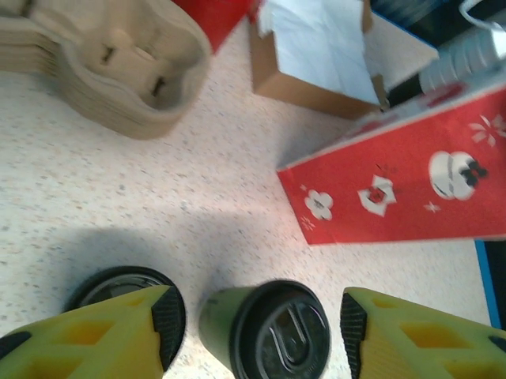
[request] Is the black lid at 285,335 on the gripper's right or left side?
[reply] Right.
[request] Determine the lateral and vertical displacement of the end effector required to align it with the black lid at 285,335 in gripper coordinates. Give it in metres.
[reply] Right by 0.021 m and down by 0.122 m.
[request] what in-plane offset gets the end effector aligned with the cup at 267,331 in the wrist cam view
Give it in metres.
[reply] Right by 0.007 m and down by 0.111 m.
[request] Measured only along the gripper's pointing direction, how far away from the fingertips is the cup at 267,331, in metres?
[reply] 0.077 m.
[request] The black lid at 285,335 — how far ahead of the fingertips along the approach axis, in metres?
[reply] 0.082 m.
